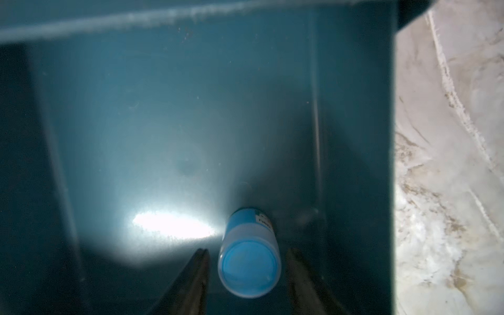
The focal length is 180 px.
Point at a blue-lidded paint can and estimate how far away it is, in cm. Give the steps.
Location: (249, 266)
Edge pixels: (219, 253), (279, 253)
Apparent size = 279 - 219 = 60 px
Actual size ≈ 3.1 cm
Depth = focal length × actual size / apparent size = 180 × 3.1 / 60 = 9.3 cm
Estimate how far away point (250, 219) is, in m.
0.105
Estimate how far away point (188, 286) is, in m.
0.068
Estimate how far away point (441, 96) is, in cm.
19.1
